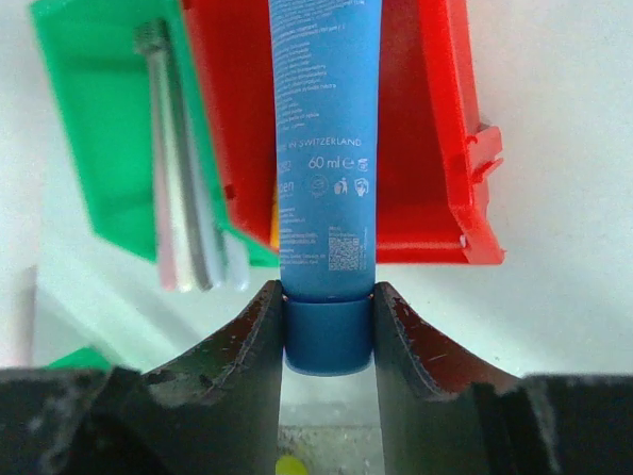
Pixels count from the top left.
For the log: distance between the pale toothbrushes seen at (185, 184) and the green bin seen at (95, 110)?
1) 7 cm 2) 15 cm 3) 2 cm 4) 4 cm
1
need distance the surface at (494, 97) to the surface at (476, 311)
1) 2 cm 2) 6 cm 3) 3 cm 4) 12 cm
4
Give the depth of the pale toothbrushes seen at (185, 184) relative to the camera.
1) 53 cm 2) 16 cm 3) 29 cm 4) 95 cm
3
